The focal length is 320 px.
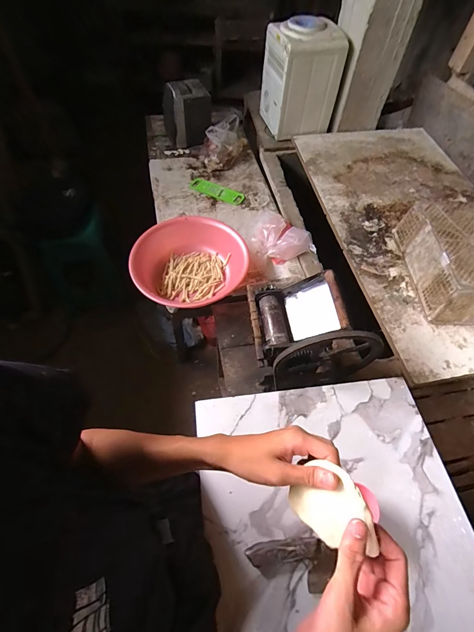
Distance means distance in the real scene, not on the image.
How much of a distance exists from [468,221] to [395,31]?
95.8 cm

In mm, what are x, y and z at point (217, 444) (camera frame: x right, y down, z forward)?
(-23, 153, 376)

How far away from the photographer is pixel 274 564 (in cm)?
54.5

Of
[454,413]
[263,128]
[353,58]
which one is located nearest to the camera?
[454,413]

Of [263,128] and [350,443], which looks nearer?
[350,443]

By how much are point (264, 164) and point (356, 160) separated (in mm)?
469

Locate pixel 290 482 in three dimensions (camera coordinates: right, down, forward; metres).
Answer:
(0.056, 0.175, 0.333)

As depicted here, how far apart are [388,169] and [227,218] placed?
0.872 m

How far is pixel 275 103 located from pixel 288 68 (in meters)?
0.210

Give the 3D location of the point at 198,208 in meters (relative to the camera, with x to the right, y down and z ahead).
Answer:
(-0.175, -0.488, 1.436)

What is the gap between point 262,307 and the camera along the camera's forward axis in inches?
33.52

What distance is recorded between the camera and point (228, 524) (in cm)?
58.1

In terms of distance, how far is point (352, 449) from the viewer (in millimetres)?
662

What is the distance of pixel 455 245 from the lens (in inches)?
42.74

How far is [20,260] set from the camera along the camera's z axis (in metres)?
1.554

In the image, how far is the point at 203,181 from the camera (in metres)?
1.561

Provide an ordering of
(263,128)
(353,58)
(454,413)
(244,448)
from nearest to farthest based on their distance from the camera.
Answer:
1. (244,448)
2. (454,413)
3. (353,58)
4. (263,128)

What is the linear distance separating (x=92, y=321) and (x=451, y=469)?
1.697 metres

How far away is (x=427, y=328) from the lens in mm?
1092

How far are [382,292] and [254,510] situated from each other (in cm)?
89.0

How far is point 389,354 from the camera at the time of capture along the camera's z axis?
3.580 ft

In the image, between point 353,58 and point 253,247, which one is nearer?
point 253,247
